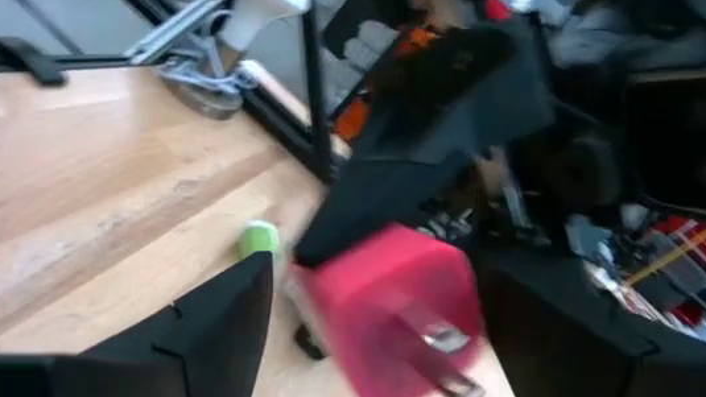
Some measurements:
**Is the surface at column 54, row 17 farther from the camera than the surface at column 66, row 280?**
Yes

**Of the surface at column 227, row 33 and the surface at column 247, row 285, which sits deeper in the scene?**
The surface at column 227, row 33

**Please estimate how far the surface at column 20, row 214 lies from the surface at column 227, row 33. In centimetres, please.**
Approx. 30.6 centimetres

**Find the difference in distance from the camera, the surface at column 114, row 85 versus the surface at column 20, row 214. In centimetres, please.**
Approx. 15.6 centimetres

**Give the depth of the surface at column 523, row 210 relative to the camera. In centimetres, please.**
Approx. 15.6 centimetres

